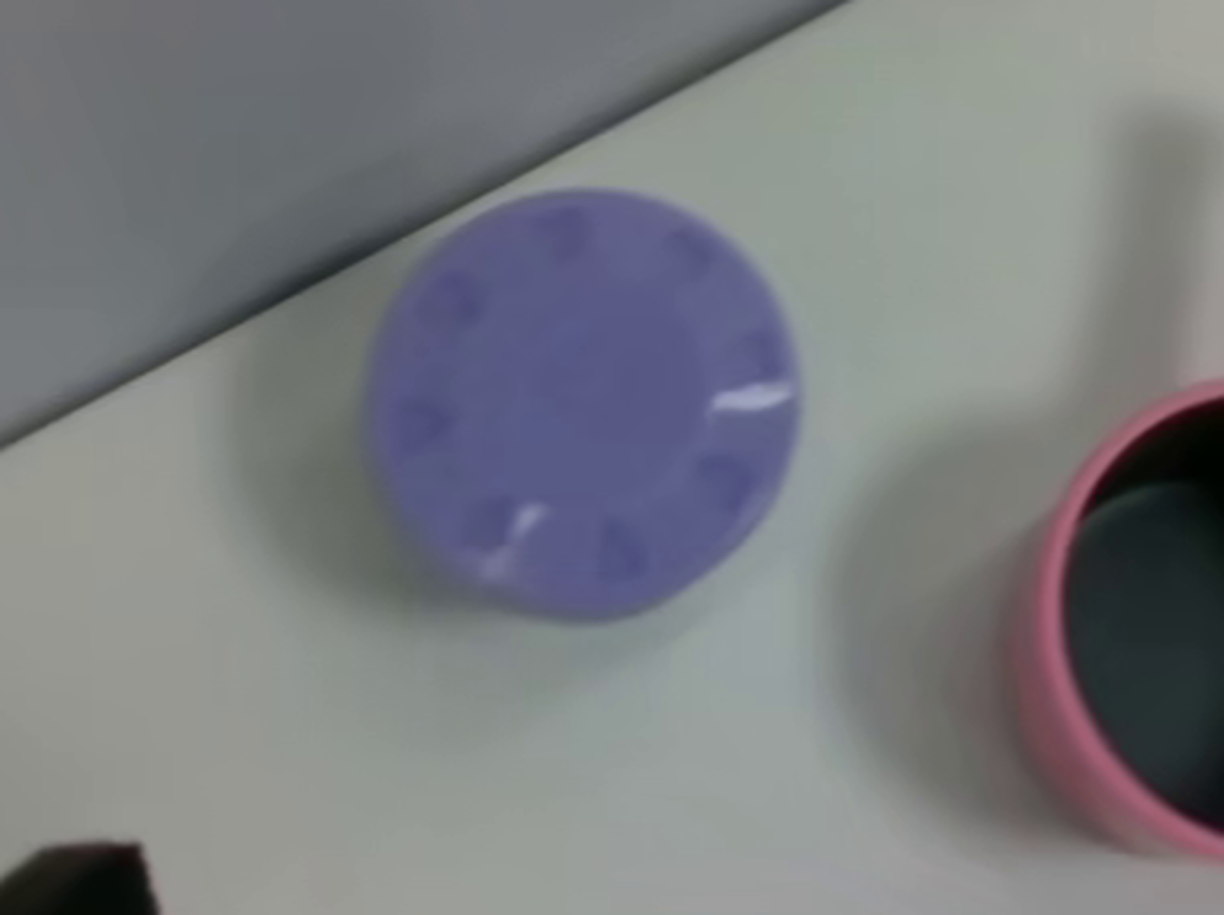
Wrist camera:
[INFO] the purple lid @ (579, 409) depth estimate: 33.3 centimeters
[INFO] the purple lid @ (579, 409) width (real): 7.5 centimeters
